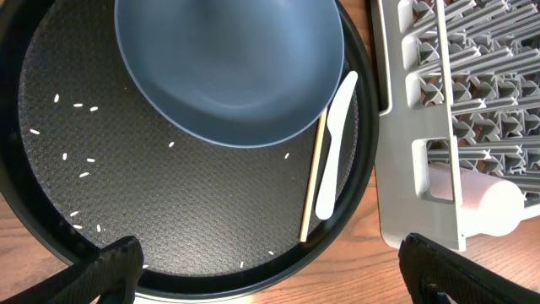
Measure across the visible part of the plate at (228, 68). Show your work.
Real size ≈ 18.8 cm
Opposite edges: (130, 73), (340, 73)
Size in pixels = 340 − 130 = 210 px
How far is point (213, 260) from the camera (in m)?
0.270
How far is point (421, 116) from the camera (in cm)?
28.0
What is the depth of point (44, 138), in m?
0.224
